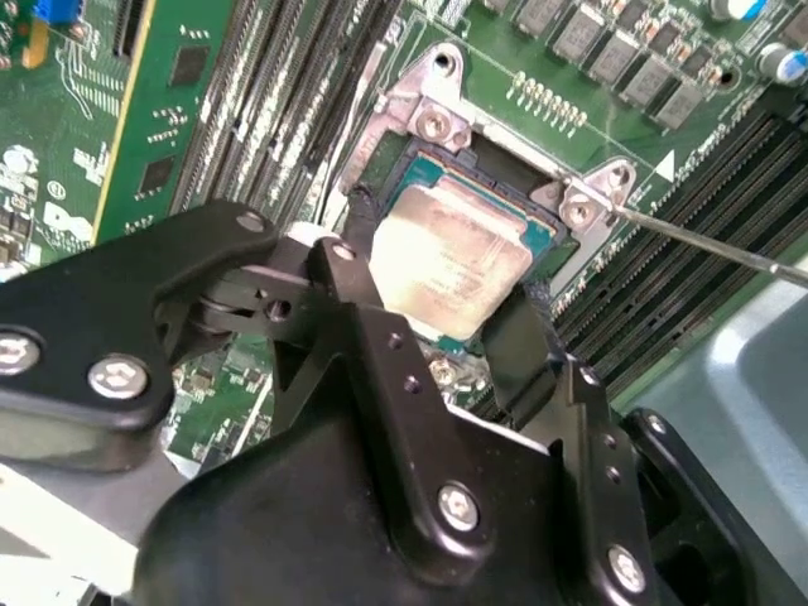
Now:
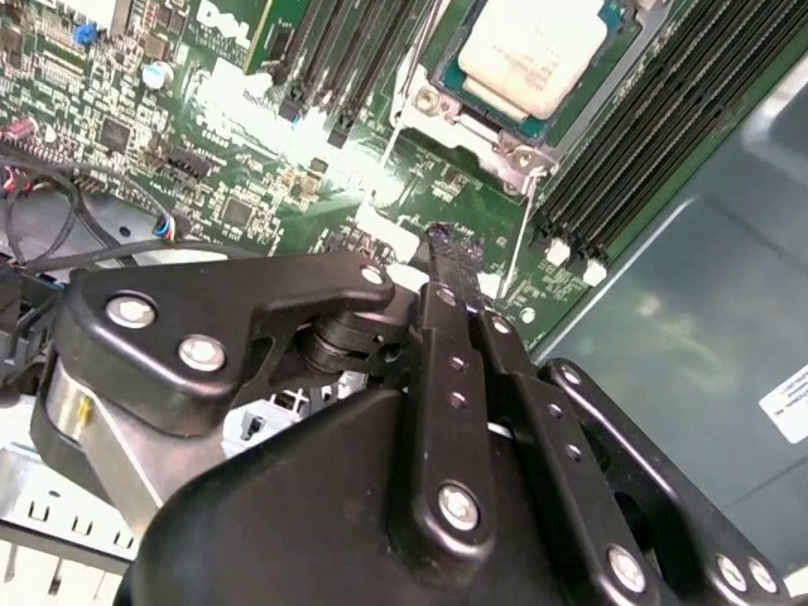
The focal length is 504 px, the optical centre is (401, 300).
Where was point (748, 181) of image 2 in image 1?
[706, 430]
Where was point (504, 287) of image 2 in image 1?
hidden
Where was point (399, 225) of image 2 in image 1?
hidden
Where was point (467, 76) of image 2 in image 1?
hidden
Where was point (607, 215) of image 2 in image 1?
hidden
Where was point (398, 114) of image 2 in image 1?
hidden
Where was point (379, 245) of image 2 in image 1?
hidden
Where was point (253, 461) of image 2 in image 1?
on the gripper
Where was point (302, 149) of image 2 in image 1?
hidden
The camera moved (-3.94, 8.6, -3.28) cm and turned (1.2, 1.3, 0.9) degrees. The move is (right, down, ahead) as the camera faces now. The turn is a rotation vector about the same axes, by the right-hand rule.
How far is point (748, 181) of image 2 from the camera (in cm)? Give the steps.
Same point in image 1: (706, 430)
Lens distortion: small
Without the rotation = (706, 430) rotated by (-1.2, -1.3, -0.9) degrees = (694, 435)
Disparity in y = 435 - 181 = 254 px
Pixels from centre = 435 - 300 = 135 px
Depth = (focal length · move down - pixels from centre · move ahead) / disparity = (504 · 8.6 - 135 · (-3.28)) / 254 = (4334.4 - (-442.8)) / 254 = 4777.2 / 254 = 18.8 cm
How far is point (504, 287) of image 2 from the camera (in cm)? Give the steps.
Same point in image 1: hidden, so can't triangulate
Depth ≈ 24.4 cm
